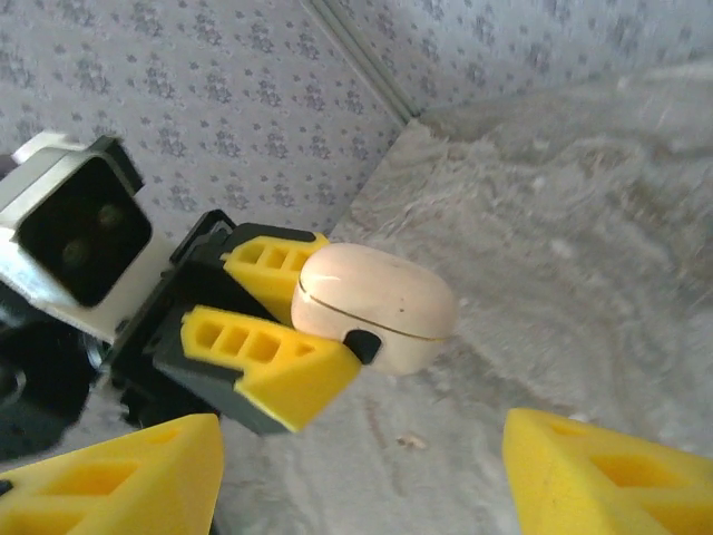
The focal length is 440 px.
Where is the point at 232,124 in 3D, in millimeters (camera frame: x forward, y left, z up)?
(710, 207, 234)

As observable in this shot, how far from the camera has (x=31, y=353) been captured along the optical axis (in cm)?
21.5

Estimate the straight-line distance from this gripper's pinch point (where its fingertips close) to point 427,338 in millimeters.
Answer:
50

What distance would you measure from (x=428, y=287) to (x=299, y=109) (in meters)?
0.70

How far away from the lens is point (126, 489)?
6.2 cm

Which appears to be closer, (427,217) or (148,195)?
(427,217)

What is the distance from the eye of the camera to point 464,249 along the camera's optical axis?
0.53 m

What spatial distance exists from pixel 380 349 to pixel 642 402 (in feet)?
0.89

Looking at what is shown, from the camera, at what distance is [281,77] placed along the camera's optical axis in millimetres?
742

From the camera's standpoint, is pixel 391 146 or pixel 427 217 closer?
pixel 427 217

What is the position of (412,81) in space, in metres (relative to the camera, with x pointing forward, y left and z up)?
(0.796, -0.099, 0.340)

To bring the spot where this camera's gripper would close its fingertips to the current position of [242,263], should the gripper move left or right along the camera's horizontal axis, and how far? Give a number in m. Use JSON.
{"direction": "left", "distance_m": 0.050}

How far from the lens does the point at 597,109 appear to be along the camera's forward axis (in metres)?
0.52

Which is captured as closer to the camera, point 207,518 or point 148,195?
point 207,518

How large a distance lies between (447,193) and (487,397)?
1.041 feet

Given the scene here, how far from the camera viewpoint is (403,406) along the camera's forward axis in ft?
1.48

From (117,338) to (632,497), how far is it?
179 mm

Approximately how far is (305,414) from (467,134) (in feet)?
2.02

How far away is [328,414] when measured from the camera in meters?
0.52

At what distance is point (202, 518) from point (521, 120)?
0.64 m

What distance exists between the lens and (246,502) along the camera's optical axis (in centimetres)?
52.1

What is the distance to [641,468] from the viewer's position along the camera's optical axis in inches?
2.77

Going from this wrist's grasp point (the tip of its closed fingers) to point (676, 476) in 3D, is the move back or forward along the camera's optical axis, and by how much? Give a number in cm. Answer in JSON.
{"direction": "back", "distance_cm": 3.0}

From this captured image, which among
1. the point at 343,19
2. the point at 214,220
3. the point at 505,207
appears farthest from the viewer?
the point at 343,19

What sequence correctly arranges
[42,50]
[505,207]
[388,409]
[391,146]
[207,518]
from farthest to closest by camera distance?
1. [391,146]
2. [42,50]
3. [505,207]
4. [388,409]
5. [207,518]

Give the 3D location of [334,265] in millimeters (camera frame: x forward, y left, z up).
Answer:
(139, 8, 0)

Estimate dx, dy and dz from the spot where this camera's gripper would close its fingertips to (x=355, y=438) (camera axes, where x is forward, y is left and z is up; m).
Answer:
(0.375, 0.004, -0.149)
